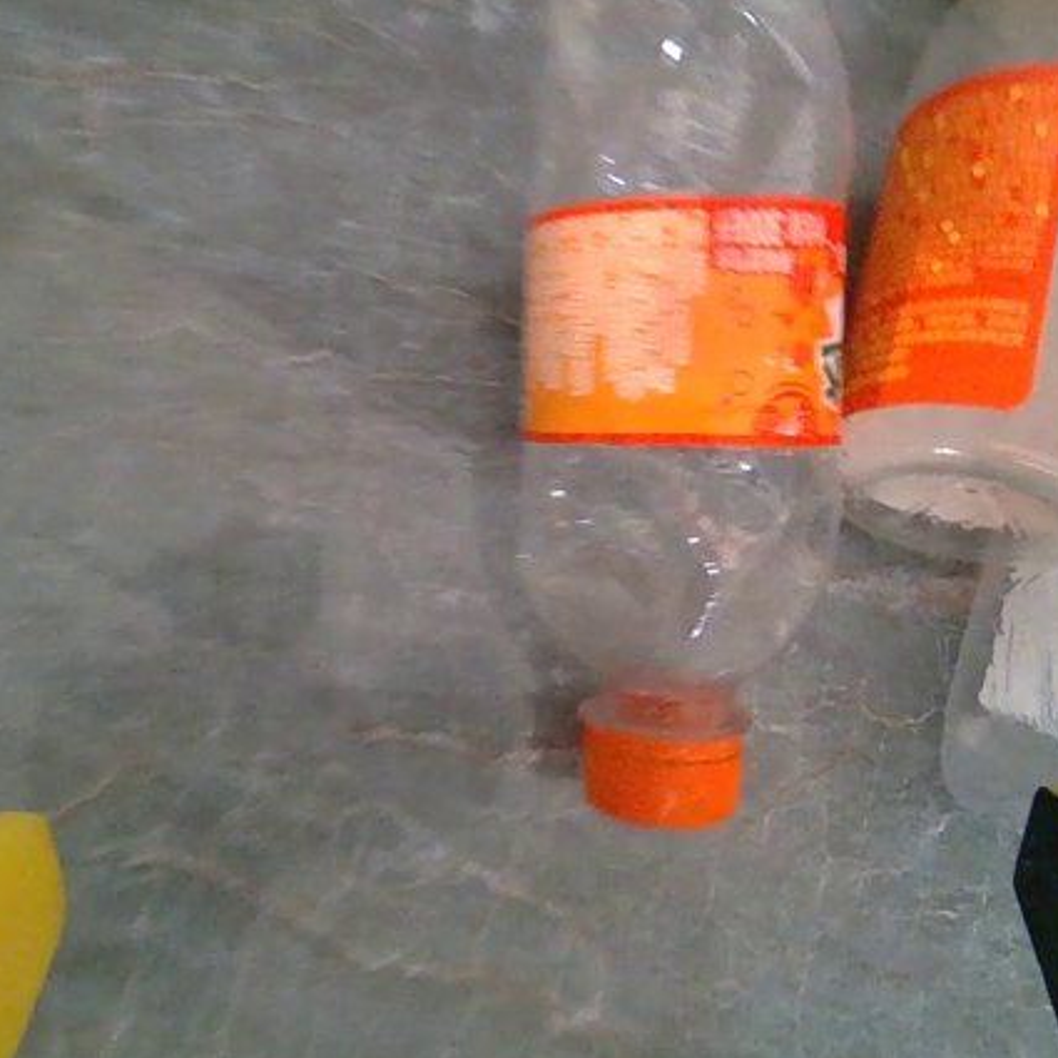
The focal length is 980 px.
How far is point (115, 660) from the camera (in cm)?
18.0
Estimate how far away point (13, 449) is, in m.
0.18
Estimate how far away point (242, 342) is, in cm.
19.2
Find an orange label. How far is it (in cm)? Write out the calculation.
Location: (680, 312)
Opposite edges: (527, 317), (841, 323)
Size in the image = sqrt((841 - 527)**2 + (323 - 317)**2) = 314 px
Physical size ~ 5.4 cm
Depth = focal length * physical size / size in the image = 980 * 5.4 / 314 = 16.9 cm
